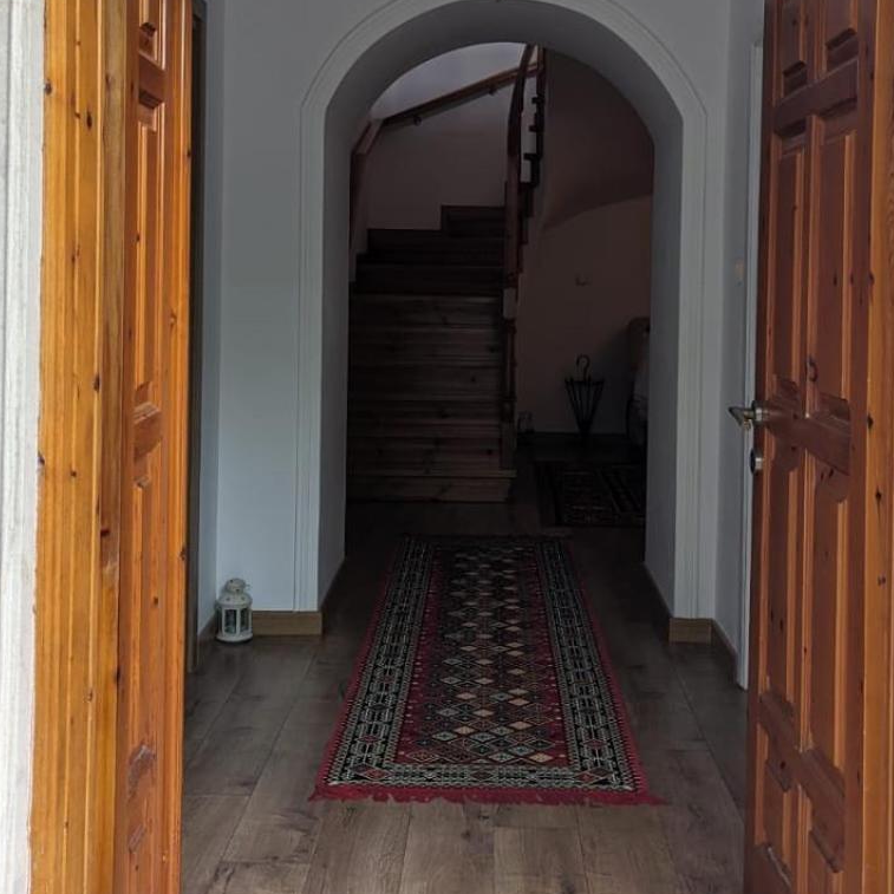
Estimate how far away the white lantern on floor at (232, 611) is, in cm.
510.2
